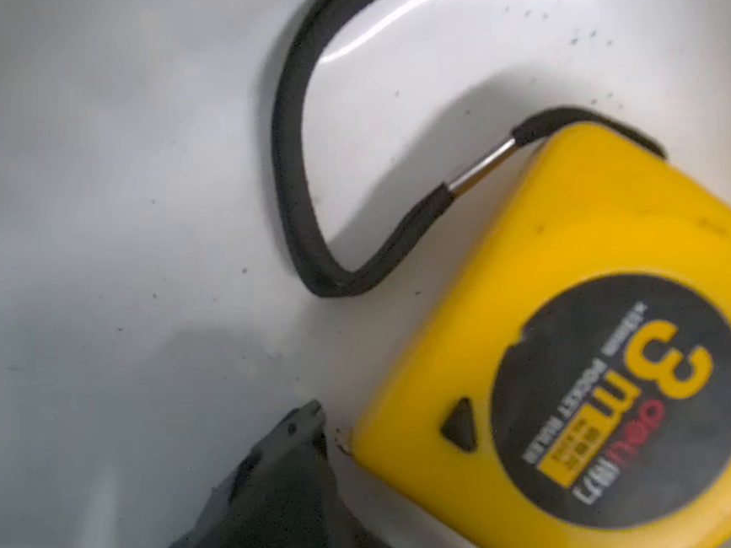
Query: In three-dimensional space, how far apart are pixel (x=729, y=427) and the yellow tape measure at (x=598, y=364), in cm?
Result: 2.0 centimeters
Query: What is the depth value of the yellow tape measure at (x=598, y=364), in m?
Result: 0.080 meters
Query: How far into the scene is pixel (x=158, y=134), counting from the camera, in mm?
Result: 99 millimeters
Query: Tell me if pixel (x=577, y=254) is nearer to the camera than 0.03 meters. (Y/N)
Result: N
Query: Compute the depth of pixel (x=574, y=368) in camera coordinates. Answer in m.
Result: 0.080 meters
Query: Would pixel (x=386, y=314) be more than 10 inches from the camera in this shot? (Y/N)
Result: N
